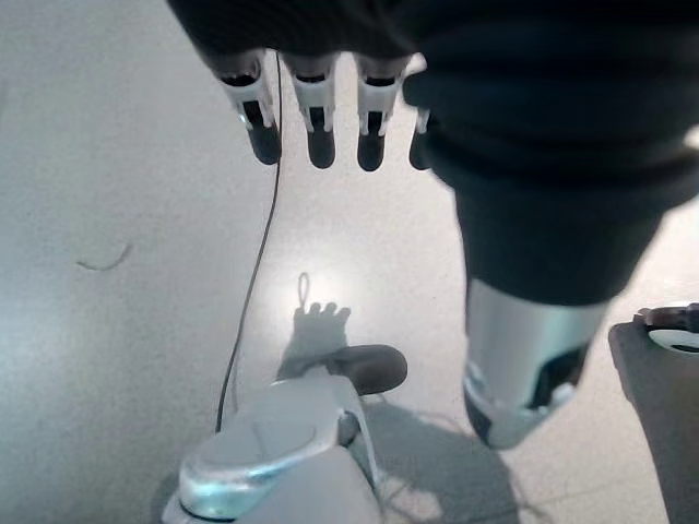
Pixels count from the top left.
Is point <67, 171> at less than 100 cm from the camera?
Yes
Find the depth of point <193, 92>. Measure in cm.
Approx. 63.7 cm
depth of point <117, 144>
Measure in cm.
Approx. 59.4 cm
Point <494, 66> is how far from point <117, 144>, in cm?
Approx. 72.0 cm
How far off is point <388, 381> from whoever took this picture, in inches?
Approx. 21.2 in
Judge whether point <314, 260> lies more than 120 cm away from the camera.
No
